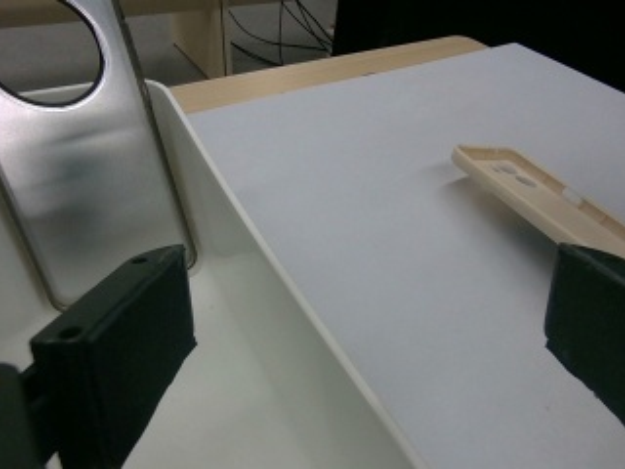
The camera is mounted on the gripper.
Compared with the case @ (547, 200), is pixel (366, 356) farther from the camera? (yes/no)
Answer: No.
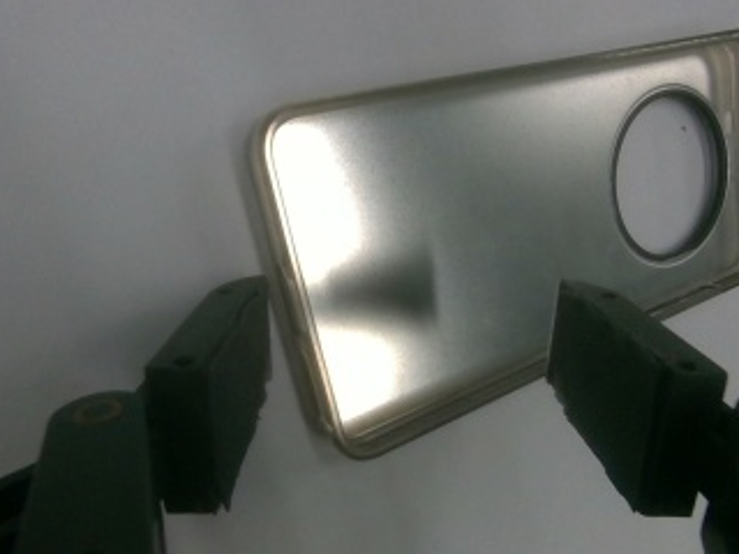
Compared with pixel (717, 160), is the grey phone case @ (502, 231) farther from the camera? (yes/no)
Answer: No.
